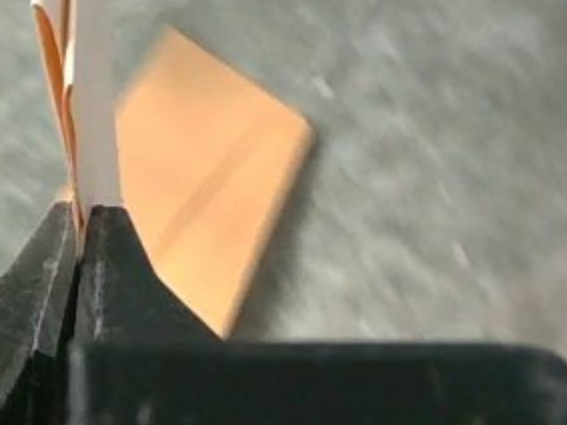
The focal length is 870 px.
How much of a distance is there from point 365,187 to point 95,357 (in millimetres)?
416

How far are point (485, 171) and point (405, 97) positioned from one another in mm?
55

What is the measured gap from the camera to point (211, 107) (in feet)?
1.636

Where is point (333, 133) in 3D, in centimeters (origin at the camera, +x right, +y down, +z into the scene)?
(2.4, -4.2, 46.2)

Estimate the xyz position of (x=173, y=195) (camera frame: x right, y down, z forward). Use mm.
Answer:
(-64, -10, 500)

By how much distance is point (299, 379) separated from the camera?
35mm

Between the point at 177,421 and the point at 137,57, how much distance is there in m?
0.517

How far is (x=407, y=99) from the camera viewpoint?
44.7 centimetres

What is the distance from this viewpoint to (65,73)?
10.9 centimetres

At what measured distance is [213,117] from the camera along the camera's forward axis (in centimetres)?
49.8

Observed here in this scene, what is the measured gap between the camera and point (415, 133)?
0.441 m

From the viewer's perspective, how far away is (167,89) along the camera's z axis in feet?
1.692

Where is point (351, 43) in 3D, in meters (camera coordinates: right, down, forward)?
(0.035, -0.090, 0.466)

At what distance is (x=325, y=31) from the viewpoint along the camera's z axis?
475 millimetres

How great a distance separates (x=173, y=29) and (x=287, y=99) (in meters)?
0.095

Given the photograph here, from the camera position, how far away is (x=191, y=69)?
511mm

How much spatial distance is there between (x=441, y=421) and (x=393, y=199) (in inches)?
16.12

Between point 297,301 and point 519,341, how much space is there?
0.106m
